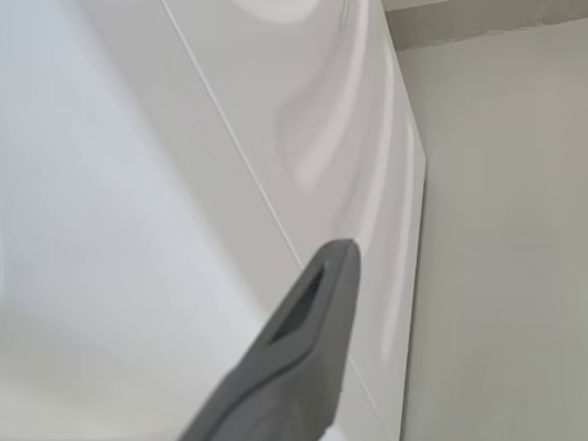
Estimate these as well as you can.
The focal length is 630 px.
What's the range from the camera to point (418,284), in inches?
~27.1in.

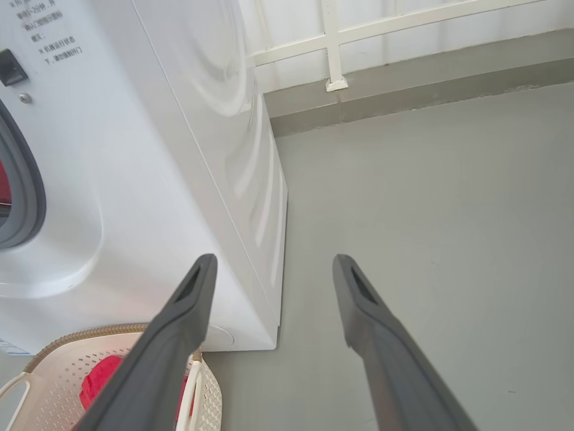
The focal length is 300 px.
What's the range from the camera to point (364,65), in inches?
~48.4in.

